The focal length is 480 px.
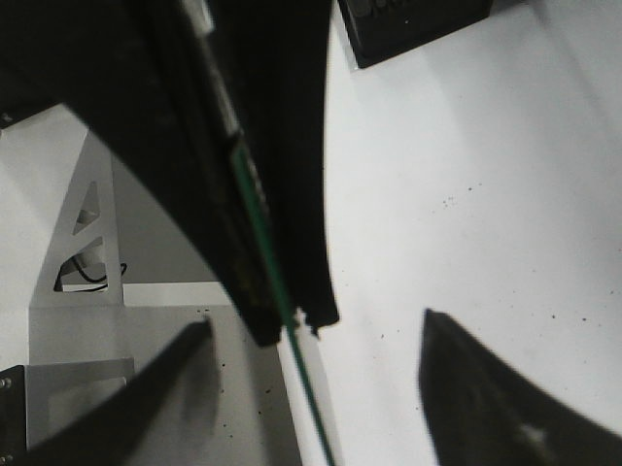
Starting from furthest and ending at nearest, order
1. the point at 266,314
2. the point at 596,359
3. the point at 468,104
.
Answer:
1. the point at 468,104
2. the point at 596,359
3. the point at 266,314

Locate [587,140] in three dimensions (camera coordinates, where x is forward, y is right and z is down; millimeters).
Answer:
(280, 162, -47)

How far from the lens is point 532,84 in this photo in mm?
302

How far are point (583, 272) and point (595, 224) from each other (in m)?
0.03

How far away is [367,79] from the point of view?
0.34 meters

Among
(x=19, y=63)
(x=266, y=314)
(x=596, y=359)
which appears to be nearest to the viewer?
(x=19, y=63)

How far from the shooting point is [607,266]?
0.834ft

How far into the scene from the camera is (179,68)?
7.0cm

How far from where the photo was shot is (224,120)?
0.247 ft

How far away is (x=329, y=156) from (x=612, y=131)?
0.549 ft

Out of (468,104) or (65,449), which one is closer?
(65,449)

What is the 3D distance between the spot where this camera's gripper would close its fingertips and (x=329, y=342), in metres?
0.17

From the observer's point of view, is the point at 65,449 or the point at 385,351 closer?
the point at 65,449

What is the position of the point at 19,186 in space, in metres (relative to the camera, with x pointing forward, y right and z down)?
(0.402, -0.240, -0.029)

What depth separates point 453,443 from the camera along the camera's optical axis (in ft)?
0.29

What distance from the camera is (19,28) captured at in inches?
2.49

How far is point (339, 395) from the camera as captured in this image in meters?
0.27

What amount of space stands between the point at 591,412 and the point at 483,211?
0.378 ft

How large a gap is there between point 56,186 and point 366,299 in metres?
0.28

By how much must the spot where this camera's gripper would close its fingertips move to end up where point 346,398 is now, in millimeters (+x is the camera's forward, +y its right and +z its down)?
(150, 18, 66)

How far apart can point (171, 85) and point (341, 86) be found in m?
0.28

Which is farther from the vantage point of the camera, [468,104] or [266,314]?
[468,104]

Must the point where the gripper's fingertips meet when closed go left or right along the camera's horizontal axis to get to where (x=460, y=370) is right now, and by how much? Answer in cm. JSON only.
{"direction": "right", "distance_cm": 2.4}

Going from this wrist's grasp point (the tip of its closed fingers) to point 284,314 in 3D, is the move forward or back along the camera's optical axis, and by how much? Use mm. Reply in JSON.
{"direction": "back", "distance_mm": 25}

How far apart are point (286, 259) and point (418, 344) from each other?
0.04m

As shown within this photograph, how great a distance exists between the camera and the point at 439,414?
0.10 m

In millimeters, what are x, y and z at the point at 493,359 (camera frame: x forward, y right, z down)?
(90, 35, 26)
